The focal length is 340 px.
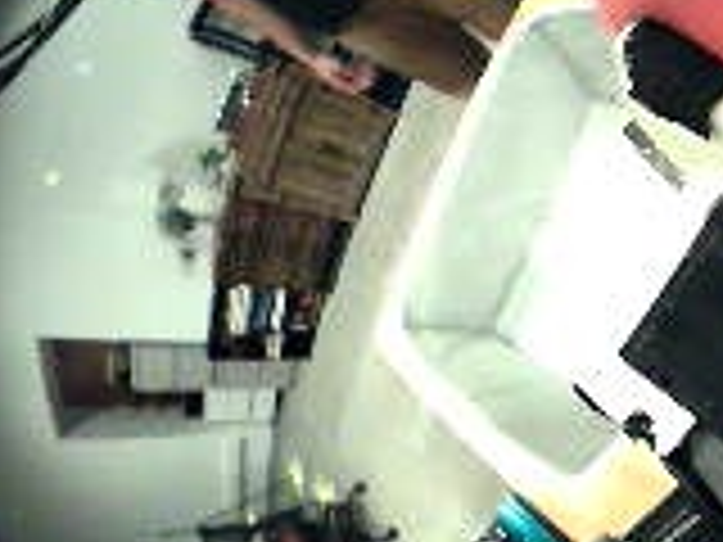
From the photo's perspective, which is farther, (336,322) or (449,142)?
(336,322)

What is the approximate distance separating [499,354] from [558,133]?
0.832 feet

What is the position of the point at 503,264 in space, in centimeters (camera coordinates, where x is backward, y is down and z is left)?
(-36.0, -1.0, -15.5)

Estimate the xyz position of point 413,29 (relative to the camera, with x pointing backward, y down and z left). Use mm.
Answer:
(-735, -576, -76)

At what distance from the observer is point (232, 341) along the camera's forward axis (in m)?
2.630

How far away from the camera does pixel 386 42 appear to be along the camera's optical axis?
2.479 ft

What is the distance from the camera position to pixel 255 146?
2.017 metres

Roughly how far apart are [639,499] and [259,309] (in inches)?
101.06

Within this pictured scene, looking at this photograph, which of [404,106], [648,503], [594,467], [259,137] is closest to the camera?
[594,467]

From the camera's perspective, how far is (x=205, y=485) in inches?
124.31

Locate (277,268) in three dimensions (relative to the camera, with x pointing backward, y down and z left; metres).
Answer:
(-2.394, -0.021, 0.563)

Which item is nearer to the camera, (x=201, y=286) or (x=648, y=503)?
(x=648, y=503)

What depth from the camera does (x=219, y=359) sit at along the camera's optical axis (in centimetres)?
254.7

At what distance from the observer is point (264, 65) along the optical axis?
6.850 feet

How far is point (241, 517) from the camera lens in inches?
130.96

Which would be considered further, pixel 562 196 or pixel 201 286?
pixel 201 286

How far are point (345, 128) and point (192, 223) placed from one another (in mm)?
1136

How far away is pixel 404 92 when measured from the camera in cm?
228.3

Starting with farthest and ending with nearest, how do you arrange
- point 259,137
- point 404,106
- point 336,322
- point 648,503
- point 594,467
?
point 336,322, point 404,106, point 259,137, point 648,503, point 594,467

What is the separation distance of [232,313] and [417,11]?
218.3cm

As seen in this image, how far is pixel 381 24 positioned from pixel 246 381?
107.54 inches

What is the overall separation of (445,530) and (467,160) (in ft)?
5.776

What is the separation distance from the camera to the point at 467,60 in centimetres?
79.6
